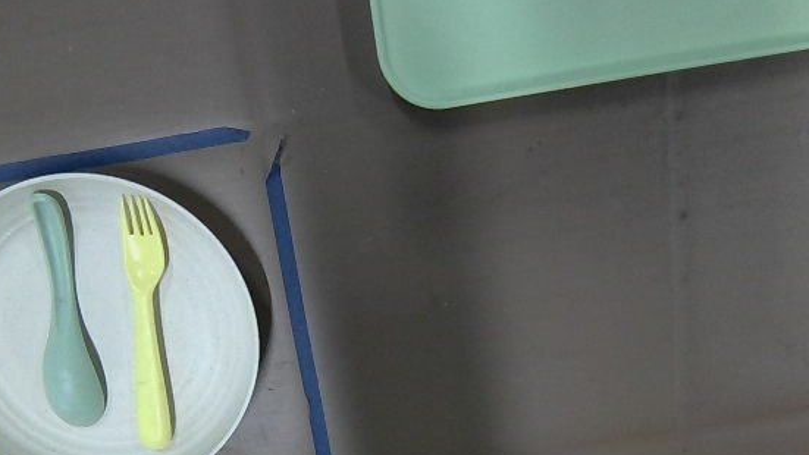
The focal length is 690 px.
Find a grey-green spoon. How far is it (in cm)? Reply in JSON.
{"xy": [65, 330], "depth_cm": 42.6}
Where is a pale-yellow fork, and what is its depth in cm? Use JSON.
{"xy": [144, 325], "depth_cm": 42.4}
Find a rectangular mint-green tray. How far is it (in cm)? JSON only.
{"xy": [604, 30], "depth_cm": 39.5}
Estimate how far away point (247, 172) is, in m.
0.414
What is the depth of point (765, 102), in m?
0.410
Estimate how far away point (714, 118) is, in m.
0.411
